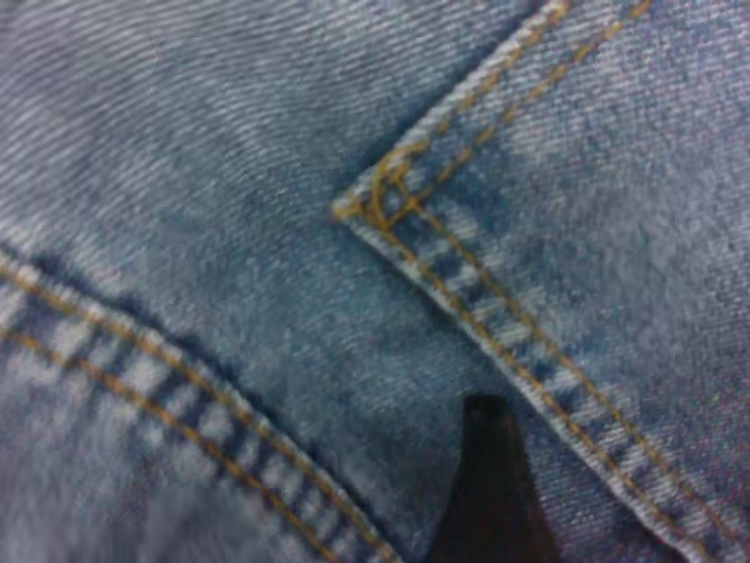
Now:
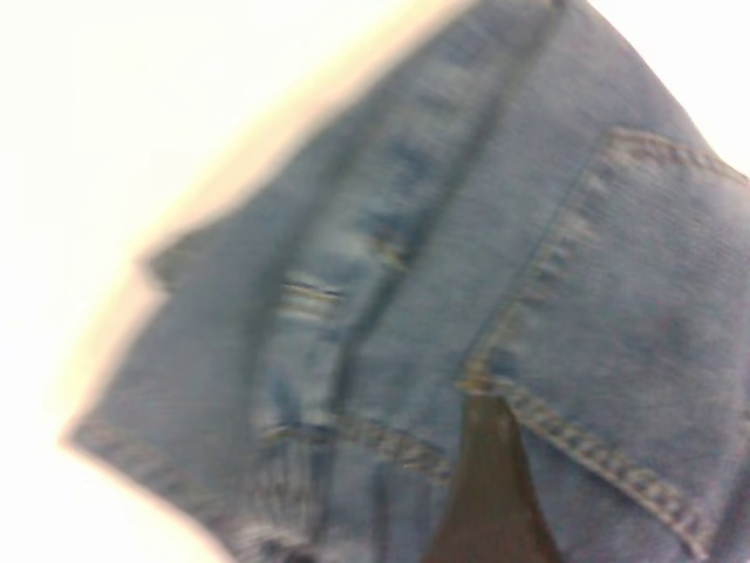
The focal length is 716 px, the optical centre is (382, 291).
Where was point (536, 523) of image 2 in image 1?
on the gripper
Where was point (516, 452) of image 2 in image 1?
on the gripper
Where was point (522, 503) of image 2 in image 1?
on the gripper
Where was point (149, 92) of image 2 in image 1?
out of view
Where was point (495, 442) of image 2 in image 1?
on the gripper
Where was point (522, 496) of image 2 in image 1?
on the gripper
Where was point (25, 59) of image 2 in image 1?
out of view
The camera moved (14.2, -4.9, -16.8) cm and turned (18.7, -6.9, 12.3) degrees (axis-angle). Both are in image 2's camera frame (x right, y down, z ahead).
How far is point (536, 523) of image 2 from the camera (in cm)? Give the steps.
In image 1: it moves with the camera, so can't triangulate
Depth by eye ≈ 8.6 cm
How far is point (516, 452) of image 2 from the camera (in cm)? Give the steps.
In image 1: it moves with the camera, so can't triangulate
Depth by eye ≈ 10.3 cm
